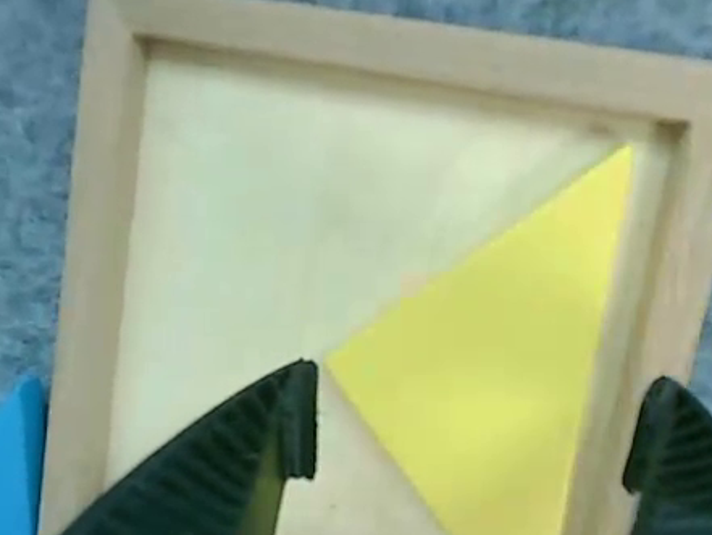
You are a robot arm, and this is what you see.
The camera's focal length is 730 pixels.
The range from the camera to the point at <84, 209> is 5.6 in.
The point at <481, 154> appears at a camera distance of 5.1 in.
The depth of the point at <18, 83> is 5.9 in.
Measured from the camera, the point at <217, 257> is 5.7 in away.
